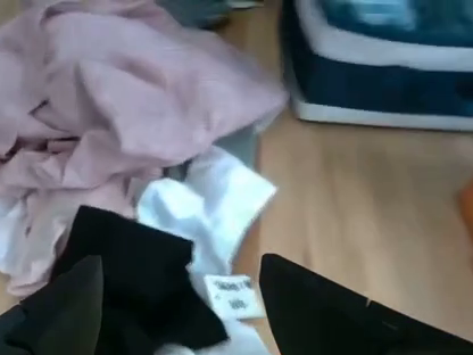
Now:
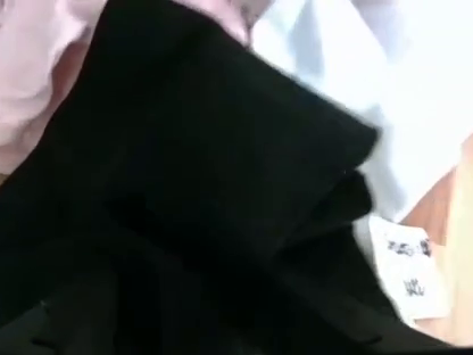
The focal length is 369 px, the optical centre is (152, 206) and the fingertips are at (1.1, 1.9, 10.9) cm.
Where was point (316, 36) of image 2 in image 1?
[165, 206]
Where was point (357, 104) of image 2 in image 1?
[189, 228]
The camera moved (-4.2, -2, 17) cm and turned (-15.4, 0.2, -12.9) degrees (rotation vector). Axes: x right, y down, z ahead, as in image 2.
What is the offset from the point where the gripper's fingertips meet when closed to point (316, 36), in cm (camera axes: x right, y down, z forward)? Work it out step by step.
Match in image 1: (165, 206)
Lens distortion: small
With the camera's turn undone = (165, 206) rotated by (15.4, -0.2, 12.9) degrees = (175, 108)
Parallax in x = 175 - 316 = -141 px
Pixels from centre = 175 - 152 = 23 px
Depth = (focal length * move right - pixels from centre * move ahead) / parallax = (369 * (-4.2) - 23 * 17) / (-141) = (-1549.8 - 391) / (-141) = -1940.8 / (-141) = 13.8 cm
Right of the camera = (x - centre x) * depth / focal length = (316 - 152) * 13.8 / 369 = 6.1 cm
Down from the camera = (y - centre y) * depth / focal length = (36 - 206) * 13.8 / 369 = -6.4 cm
Offset = (right, down, depth) - fingertips = (6.1, -6.4, 13.8) - (1.1, 1.9, 10.9) = (5.0, -8.3, 2.9) cm
Is that point where the fingertips would close? no
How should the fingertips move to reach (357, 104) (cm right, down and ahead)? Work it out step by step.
Match in image 1: (189, 228)
Lens distortion: small
With the camera's turn undone = (189, 228) rotated by (15.4, -0.2, 12.9) degrees = (194, 136)
Parallax in x = 194 - 357 = -163 px
Pixels from centre = 194 - 152 = 42 px
Depth = (focal length * move right - pixels from centre * move ahead) / parallax = (369 * (-4.2) - 42 * 17) / (-163) = (-1549.8 - 714) / (-163) = -2263.8 / (-163) = 13.9 cm
Right of the camera = (x - centre x) * depth / focal length = (357 - 152) * 13.9 / 369 = 7.7 cm
Down from the camera = (y - centre y) * depth / focal length = (104 - 206) * 13.9 / 369 = -3.8 cm
Offset = (right, down, depth) - fingertips = (7.7, -3.8, 13.9) - (1.1, 1.9, 10.9) = (6.6, -5.7, 3.0) cm
Is that point where the fingertips would close? no
